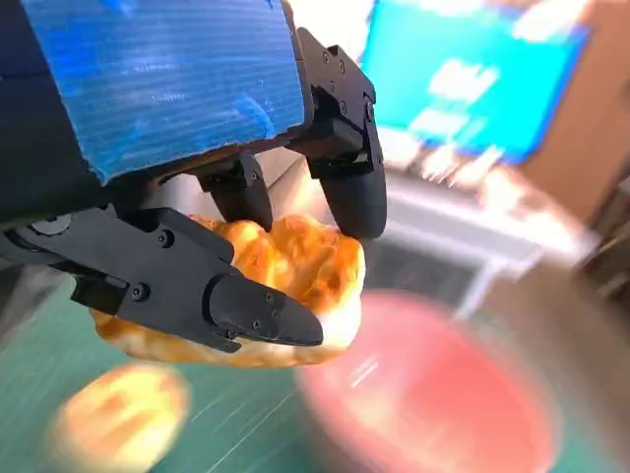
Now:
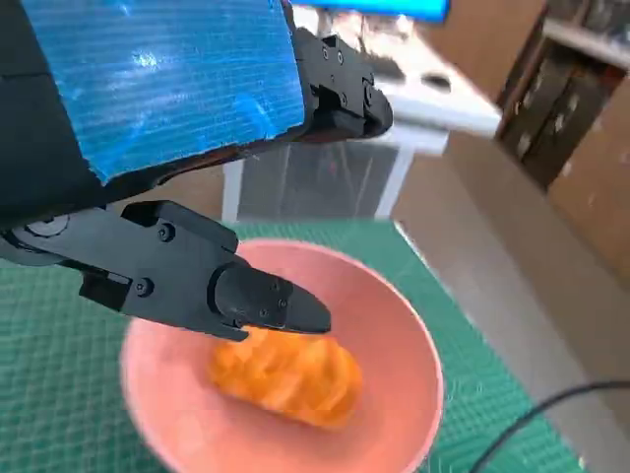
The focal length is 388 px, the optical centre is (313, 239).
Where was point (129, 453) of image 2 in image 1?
[271, 443]
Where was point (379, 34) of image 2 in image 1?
[468, 160]
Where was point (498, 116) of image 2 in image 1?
[590, 241]
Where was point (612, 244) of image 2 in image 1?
out of view
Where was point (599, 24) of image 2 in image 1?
out of view
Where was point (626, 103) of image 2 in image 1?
out of view
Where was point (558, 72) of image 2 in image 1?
out of view
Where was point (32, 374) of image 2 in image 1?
[201, 367]
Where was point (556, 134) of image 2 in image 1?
out of view
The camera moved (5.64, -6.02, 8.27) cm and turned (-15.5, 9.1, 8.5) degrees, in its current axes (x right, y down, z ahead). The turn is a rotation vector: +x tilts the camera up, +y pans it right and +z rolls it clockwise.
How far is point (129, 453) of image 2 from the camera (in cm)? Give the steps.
Match in image 1: (271, 443)
Lens distortion: small
Without the rotation = (271, 443) rotated by (15.5, -9.1, -8.5) degrees = (236, 334)
Disparity in y = 334 − 453 = -119 px
Pixels from centre = 334 − 239 = 95 px
Depth = (focal length × move down − pixels from centre × move ahead) ÷ disparity = (388 × (-6.02) − 95 × 8.27) ÷ (-119) = (-2335.76 − 785.65) ÷ (-119) = -3121.41 ÷ (-119) = 26.2 cm
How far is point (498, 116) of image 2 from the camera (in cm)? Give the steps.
Match in image 1: (590, 241)
Lens distortion: small
Without the rotation = (590, 241) rotated by (15.5, -9.1, -8.5) degrees = (506, 103)
Disparity in y = 103 − 116 = -13 px
Pixels from centre = 103 − 239 = -136 px
Depth = (focal length × move down − pixels from centre × move ahead) ÷ disparity = (388 × (-6.02) − (-136) × 8.27) ÷ (-13) = (-2335.76 − (-1124.72)) ÷ (-13) = -1211.04 ÷ (-13) = 93.2 cm
